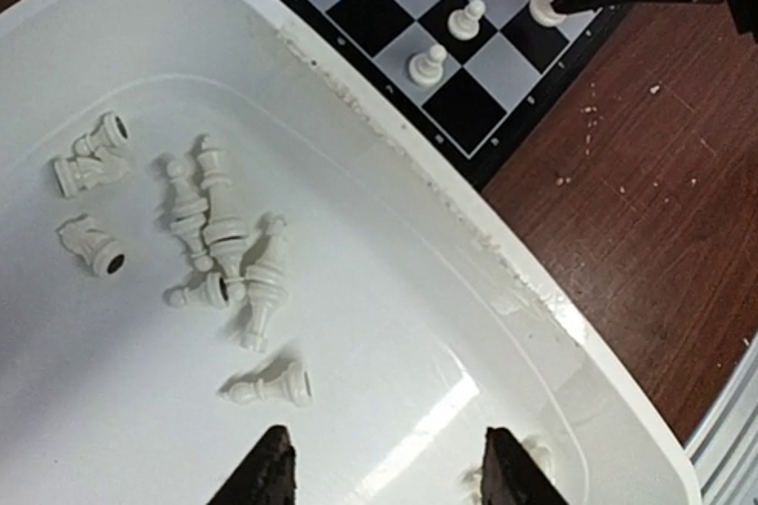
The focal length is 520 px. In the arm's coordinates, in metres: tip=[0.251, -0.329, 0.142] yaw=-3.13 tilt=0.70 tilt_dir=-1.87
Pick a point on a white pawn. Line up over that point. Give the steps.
White pawn: at (465, 20)
Spot straight below the gripper: (315, 373)
Error right in the image ≈ 0.062 m
Error up in the image ≈ 0.162 m
Image right, in the arm's axes = (cos(yaw), sin(yaw)) = (cos(-3.13), sin(-3.13)) = (-1.000, -0.012)
Image up, in the arm's axes = (-sin(yaw), cos(yaw)) = (0.012, -1.000)
Move = error right × image right + error up × image up = 0.062 × (-1.000, -0.012) + 0.162 × (0.012, -1.000) = (-0.060, -0.163) m
Target = tip + move = (0.251, -0.329) + (-0.060, -0.163) = (0.191, -0.492) m
Distance to move = √((-0.060)² + (-0.163)²) = 0.174 m
Already lined up (within 0.02 m)? 0.174 ≥ 0.02, so no
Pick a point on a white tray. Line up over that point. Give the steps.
White tray: at (50, 406)
Spot straight below the gripper: (315, 373)
Error right in the image ≈ -0.120 m
Error up in the image ≈ -0.024 m
Image right, in the arm's axes = (cos(yaw), sin(yaw)) = (cos(-3.13), sin(-3.13)) = (-1.000, -0.012)
Image up, in the arm's axes = (-sin(yaw), cos(yaw)) = (0.012, -1.000)
Move = error right × image right + error up × image up = -0.120 × (-1.000, -0.012) + (-0.024) × (0.012, -1.000) = (0.120, 0.025) m
Target = tip + move = (0.251, -0.329) + (0.120, 0.025) = (0.371, -0.304) m
Distance to move = √(0.120² + 0.025²) = 0.123 m
Already lined up (within 0.02 m)? 0.123 ≥ 0.02, so no
